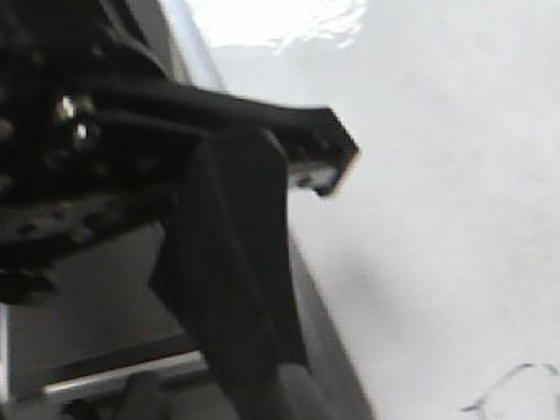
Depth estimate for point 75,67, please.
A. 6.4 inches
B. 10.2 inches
A.
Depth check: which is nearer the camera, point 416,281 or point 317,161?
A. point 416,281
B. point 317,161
B.
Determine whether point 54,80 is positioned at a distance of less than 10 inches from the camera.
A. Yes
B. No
A.
